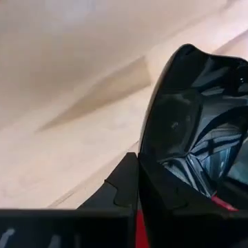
How distant is the glossy black mini plate at (x=197, y=117) from the surface at (x=56, y=107)?
11.1 centimeters
How far is the glossy black mini plate at (x=197, y=117) from where the picture was taken?
13.4 centimeters
Work out how far the surface at (x=127, y=170) is from the surface at (x=176, y=144).
5.5 centimeters
what's the real distance the surface at (x=16, y=34) to the surface at (x=163, y=145)
12.0 centimeters
